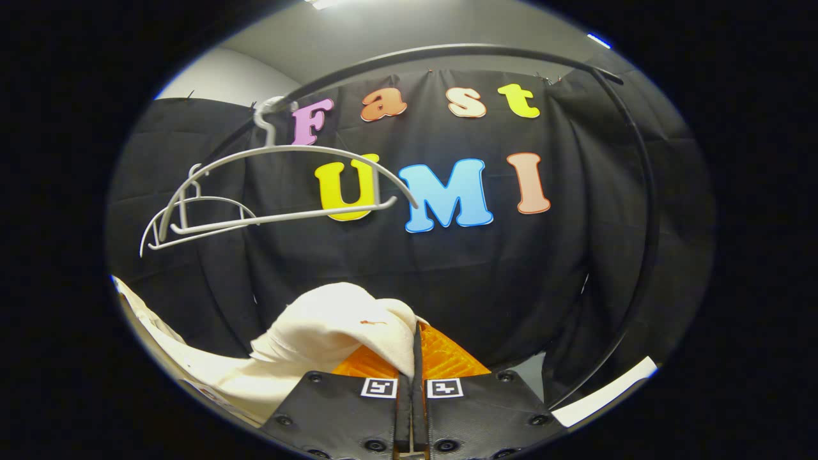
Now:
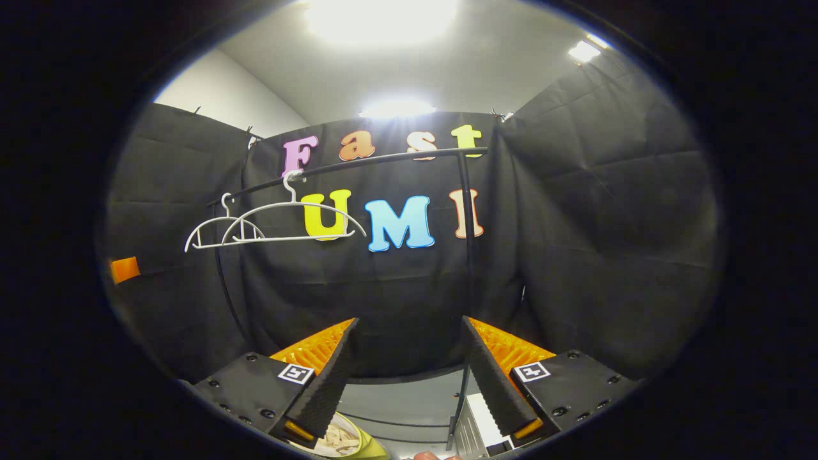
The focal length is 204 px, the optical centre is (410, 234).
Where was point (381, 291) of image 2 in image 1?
[423, 284]
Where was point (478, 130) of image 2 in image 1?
[528, 90]
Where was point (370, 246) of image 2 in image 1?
[409, 226]
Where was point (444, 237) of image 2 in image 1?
[504, 212]
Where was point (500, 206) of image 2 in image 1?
[564, 177]
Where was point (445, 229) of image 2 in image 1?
[505, 202]
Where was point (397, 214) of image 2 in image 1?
[443, 183]
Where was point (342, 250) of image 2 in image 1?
[371, 232]
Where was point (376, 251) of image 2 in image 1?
[416, 232]
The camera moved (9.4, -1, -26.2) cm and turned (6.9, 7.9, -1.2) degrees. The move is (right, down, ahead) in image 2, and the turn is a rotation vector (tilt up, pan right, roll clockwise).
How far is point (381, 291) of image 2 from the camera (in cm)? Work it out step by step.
Match in image 1: (423, 284)
Lens distortion: too large to triangulate
Depth by eye ≈ 106.4 cm
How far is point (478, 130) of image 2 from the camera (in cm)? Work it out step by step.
Match in image 1: (528, 90)
Lens distortion: too large to triangulate
Depth by eye ≈ 115.2 cm
